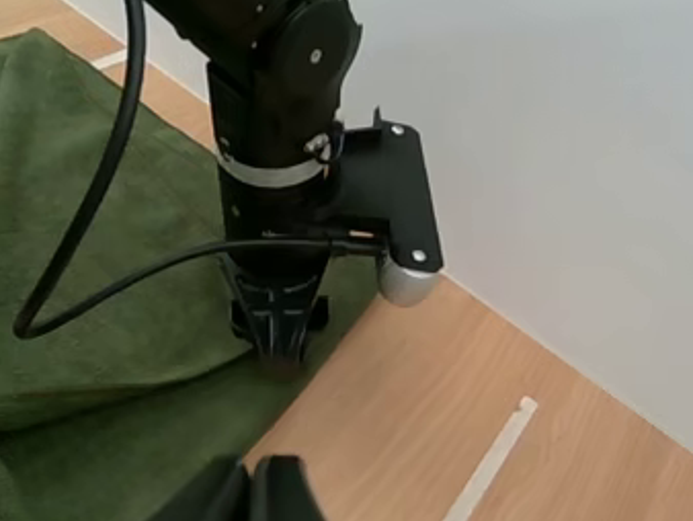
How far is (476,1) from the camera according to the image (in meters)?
0.52

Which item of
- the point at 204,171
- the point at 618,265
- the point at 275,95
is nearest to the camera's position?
the point at 275,95

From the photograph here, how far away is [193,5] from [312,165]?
0.376 feet

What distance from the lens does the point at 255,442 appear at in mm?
464

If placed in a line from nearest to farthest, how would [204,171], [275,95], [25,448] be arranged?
[275,95] < [25,448] < [204,171]

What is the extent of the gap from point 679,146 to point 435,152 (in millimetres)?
171

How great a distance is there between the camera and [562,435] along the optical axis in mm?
551

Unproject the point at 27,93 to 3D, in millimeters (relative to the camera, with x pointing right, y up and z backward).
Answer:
(-246, 129, -614)

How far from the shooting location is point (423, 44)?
0.55 meters

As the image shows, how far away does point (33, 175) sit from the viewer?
55.7 cm

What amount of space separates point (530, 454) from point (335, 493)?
14.7 cm

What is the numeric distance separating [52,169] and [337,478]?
0.977ft

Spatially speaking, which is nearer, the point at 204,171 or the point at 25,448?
the point at 25,448

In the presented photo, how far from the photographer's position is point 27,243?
0.51 meters

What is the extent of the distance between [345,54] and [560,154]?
0.732 feet

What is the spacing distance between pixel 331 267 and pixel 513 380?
15.6 centimetres

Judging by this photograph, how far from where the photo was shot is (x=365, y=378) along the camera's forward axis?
52.9cm

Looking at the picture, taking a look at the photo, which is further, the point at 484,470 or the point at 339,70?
the point at 484,470

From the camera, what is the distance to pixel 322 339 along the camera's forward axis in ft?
1.77

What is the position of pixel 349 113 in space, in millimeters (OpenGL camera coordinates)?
(2, 113, -613)

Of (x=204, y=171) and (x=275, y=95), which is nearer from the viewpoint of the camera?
(x=275, y=95)

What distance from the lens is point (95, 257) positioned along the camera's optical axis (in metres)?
0.52

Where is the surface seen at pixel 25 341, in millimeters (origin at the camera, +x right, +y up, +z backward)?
(-185, -47, -457)
